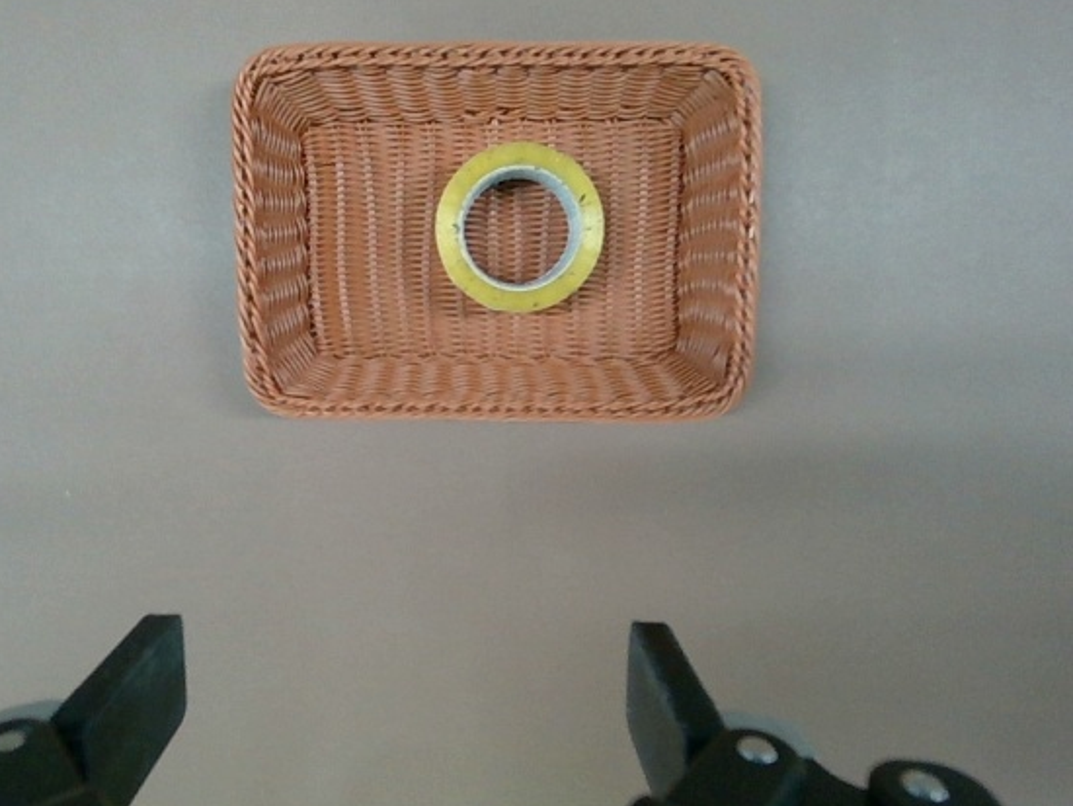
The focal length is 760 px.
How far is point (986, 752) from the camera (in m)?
0.609
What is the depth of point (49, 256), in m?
0.574
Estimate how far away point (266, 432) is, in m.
0.589
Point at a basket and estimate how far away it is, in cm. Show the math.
Location: (278, 233)
Endpoints: (234, 230), (757, 233)
Apparent size = sqrt((757 - 234)**2 + (233 - 230)**2) = 523 px
Real size ~ 34.5 cm
Depth = focal length * real size / apparent size = 760 * 34.5 / 523 = 50.1 cm
